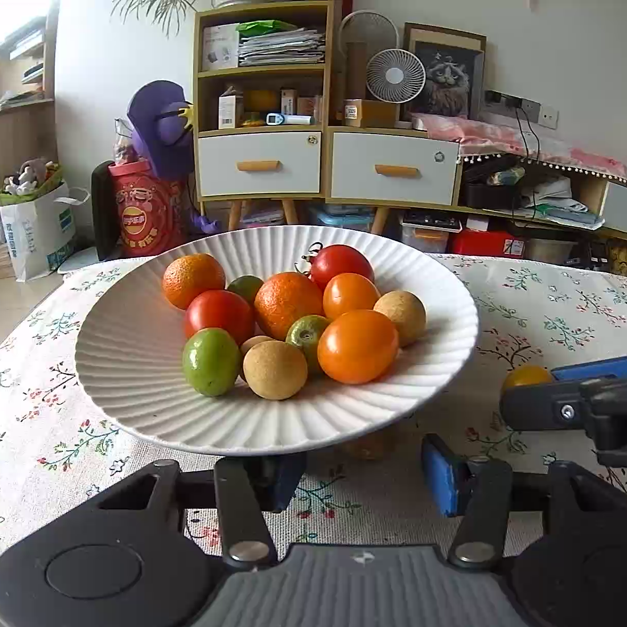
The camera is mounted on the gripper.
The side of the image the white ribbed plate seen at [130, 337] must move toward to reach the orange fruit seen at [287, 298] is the right.
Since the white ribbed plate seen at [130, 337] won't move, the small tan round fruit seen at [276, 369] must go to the left in the image to meet it.
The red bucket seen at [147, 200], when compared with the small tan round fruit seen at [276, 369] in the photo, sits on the left.
